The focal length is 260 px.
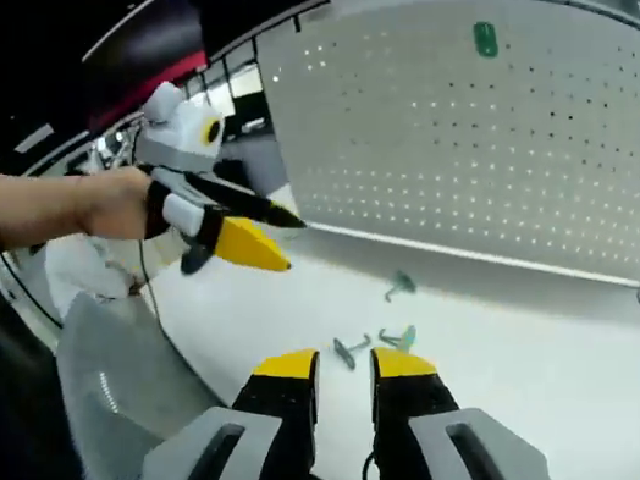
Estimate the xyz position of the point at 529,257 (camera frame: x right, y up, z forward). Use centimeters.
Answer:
(30.7, -2.9, 29.0)

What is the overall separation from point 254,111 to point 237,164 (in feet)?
2.15

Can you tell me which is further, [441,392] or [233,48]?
[233,48]

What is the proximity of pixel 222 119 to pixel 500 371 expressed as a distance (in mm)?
382

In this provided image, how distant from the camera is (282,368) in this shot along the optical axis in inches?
3.49

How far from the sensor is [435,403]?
2.41 inches

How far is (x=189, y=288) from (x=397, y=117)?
1.544 feet

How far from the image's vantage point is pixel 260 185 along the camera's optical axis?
2590 millimetres

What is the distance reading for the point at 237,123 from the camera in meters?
2.60

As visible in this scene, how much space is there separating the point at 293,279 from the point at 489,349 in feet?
1.01

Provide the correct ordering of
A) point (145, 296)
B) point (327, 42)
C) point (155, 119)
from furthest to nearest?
1. point (145, 296)
2. point (327, 42)
3. point (155, 119)

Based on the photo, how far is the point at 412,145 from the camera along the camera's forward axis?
0.32m

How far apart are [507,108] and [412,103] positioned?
12.4 centimetres

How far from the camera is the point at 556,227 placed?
0.793ft

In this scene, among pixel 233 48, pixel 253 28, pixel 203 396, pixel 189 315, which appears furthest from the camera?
pixel 233 48

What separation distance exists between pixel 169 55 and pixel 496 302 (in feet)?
3.02

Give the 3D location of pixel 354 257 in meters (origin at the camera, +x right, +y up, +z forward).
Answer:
(0.058, -0.029, 0.433)

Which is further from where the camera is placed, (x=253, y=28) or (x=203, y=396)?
(x=253, y=28)

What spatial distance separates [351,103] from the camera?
0.34 m

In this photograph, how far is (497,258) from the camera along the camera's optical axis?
1.076 ft

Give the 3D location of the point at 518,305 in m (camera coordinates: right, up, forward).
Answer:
(0.255, -0.091, 0.257)

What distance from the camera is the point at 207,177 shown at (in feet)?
0.74

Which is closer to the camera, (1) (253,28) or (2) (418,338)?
(2) (418,338)
